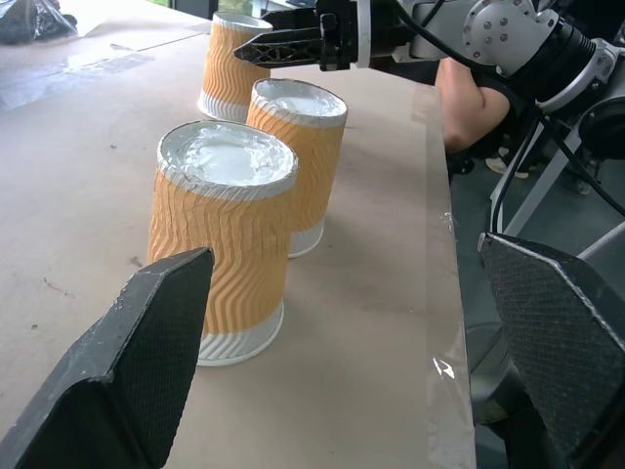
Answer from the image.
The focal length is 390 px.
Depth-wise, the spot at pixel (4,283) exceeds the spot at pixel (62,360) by one hundred sixteen millimetres.
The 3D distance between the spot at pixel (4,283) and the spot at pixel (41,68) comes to three hundred eight millimetres.
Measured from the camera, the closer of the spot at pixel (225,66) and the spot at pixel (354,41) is the spot at pixel (354,41).
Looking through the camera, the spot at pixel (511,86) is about three hundred twenty-nine millimetres away.
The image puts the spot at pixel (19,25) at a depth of four hundred eight millimetres.
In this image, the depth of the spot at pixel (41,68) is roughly three hundred eighty millimetres.
